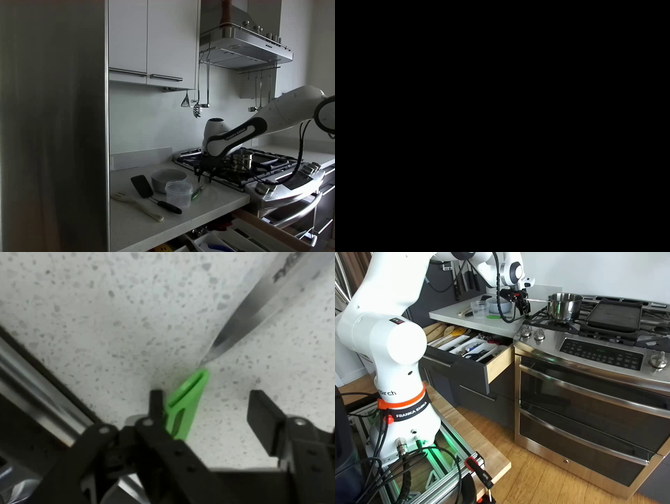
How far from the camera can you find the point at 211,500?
0.238 feet

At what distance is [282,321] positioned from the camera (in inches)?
5.67

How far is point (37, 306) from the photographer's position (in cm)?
12.6

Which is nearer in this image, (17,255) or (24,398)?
(17,255)

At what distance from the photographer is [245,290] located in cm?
13.1

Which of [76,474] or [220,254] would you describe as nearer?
[76,474]

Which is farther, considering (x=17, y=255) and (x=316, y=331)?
(x=316, y=331)

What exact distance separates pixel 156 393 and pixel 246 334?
0.188 ft

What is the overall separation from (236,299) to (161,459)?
0.277 ft

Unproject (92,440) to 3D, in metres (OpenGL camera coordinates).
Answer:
(-0.029, -0.024, -0.108)

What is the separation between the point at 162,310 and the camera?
0.13 m

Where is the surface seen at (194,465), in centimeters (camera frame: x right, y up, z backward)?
(0.8, -2.8, -9.0)

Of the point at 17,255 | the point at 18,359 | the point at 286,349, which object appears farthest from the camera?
the point at 286,349

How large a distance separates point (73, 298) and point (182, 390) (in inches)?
2.88

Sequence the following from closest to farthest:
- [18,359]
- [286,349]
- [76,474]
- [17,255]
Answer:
[76,474], [17,255], [18,359], [286,349]

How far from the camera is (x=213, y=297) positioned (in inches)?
5.21

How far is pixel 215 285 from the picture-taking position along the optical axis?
0.13m

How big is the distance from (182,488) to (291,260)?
0.345ft

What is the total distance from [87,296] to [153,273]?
32 mm

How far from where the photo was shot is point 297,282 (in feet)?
0.42

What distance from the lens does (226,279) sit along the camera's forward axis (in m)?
0.13

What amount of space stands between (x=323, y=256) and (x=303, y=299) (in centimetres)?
2.0

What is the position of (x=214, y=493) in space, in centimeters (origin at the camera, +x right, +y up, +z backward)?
(1.2, -3.1, -7.5)
